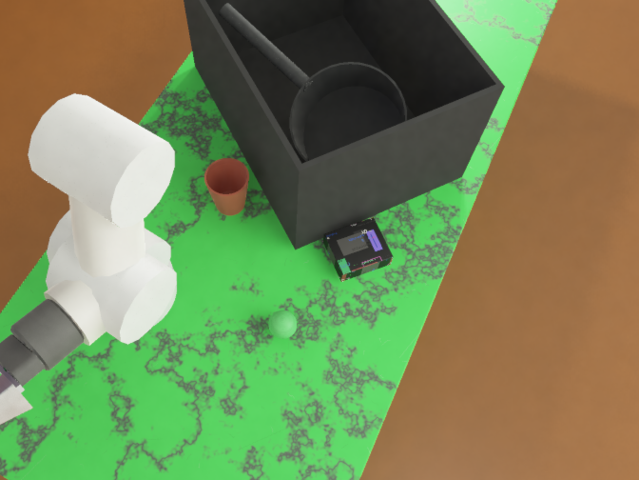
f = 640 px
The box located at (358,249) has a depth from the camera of 94.6 cm.
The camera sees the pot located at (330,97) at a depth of 102.9 cm.
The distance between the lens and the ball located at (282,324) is 87.7 cm.
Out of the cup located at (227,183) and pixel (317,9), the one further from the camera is pixel (317,9).
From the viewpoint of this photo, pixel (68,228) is 77.6 cm away.
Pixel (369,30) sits 111.5 cm from the camera.
